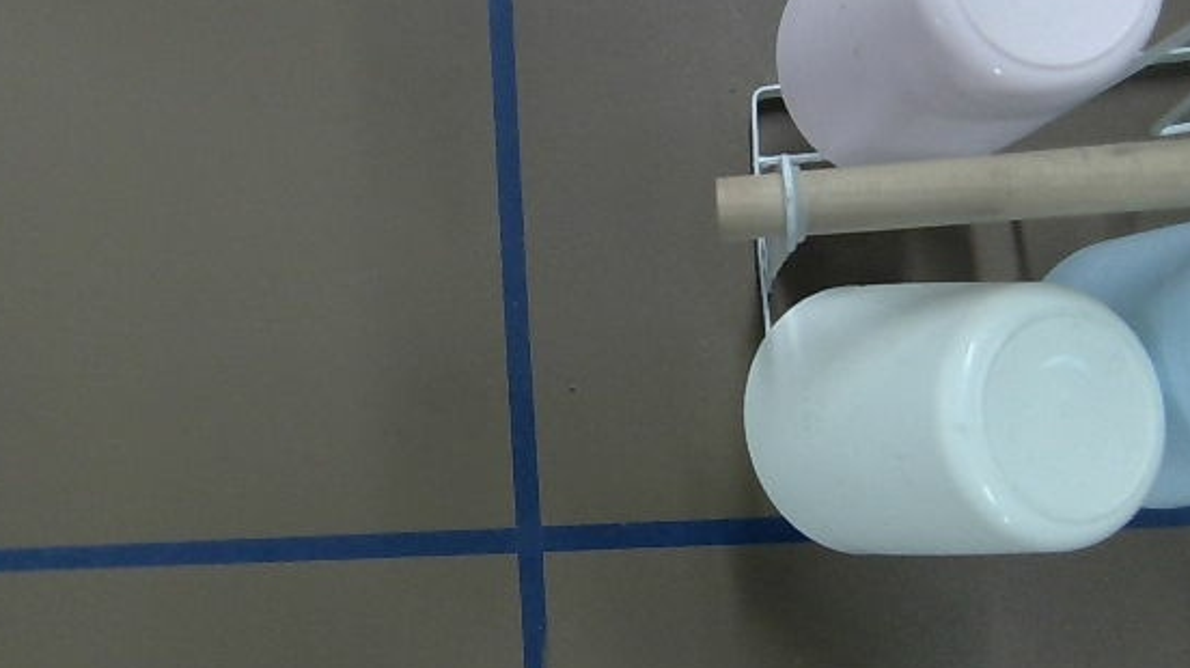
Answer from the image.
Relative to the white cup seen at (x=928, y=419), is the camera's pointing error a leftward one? yes
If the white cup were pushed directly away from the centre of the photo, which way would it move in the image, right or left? right
